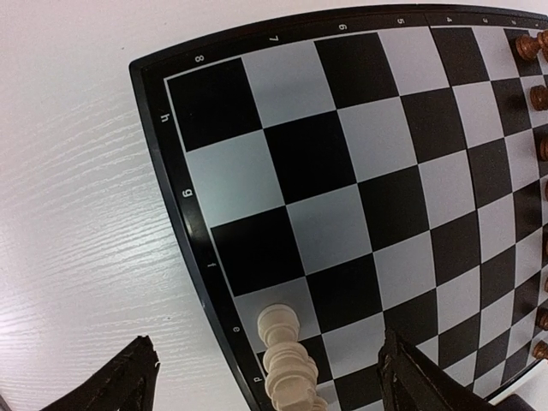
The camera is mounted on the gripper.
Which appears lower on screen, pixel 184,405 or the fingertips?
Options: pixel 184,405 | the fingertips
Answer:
pixel 184,405
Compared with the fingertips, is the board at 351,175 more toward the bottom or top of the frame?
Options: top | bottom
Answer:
top
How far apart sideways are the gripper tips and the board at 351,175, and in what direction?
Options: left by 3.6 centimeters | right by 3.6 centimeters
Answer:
right by 3.6 centimeters
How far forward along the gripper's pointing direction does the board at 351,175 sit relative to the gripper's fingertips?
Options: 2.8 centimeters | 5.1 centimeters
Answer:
5.1 centimeters
